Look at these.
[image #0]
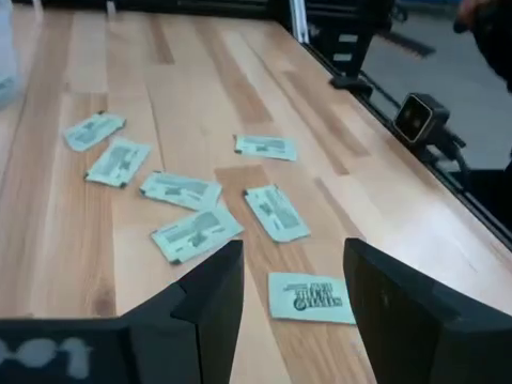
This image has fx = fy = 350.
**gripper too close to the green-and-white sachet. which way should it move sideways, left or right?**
right

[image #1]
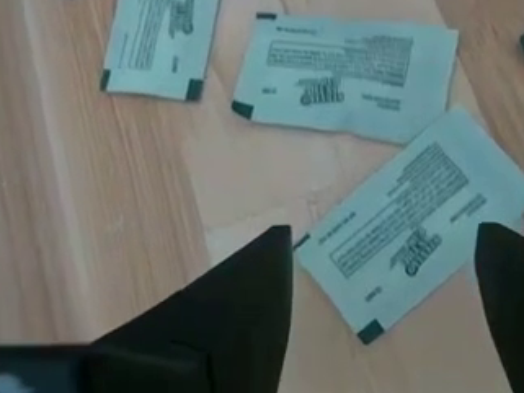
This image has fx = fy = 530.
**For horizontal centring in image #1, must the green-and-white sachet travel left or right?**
right

